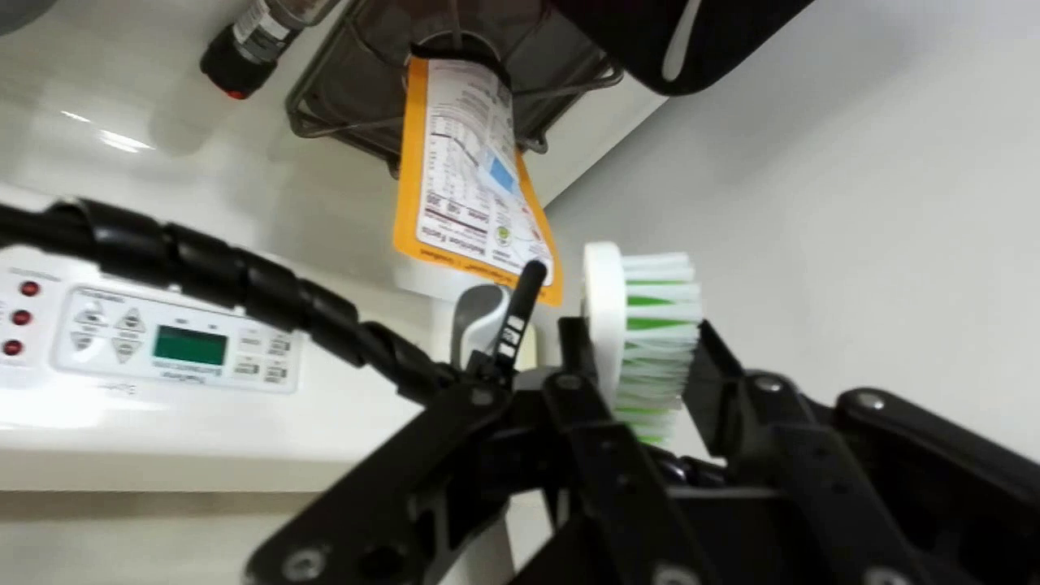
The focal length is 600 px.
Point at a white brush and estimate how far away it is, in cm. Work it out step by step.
Position in the image: (644, 314)
Edge pixels: (591, 341), (695, 344)
Size in the image = √((695 − 591)² + (344 − 341)²) = 104 px
Physical size ≈ 2.7 cm
Depth = focal length × physical size ÷ size in the image = 600 × 2.7 ÷ 104 = 15.6 cm
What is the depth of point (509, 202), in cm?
44.0
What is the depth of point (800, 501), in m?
0.086
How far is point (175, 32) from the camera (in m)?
0.429
